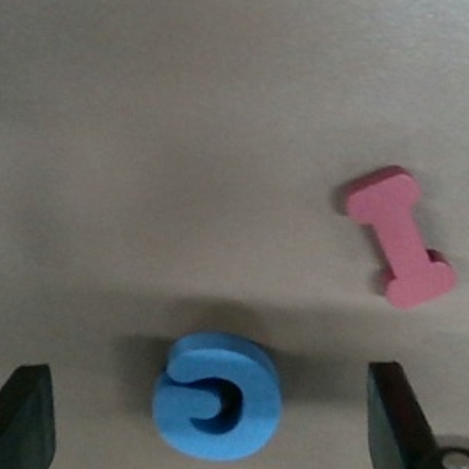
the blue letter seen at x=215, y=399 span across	0.03 m
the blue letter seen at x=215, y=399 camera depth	0.16 m
